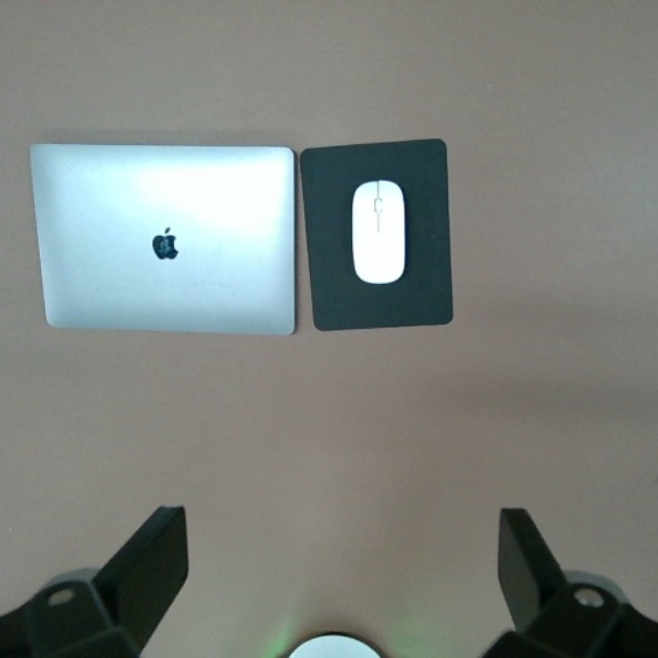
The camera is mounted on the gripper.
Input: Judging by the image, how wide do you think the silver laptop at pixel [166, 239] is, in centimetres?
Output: 21.2
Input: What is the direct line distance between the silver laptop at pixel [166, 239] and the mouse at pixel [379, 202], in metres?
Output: 0.251
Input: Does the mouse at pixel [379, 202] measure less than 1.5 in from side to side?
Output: No.
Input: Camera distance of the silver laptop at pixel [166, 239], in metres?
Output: 0.615
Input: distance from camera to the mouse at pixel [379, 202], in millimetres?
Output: 586
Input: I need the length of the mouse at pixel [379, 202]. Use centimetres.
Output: 11.4
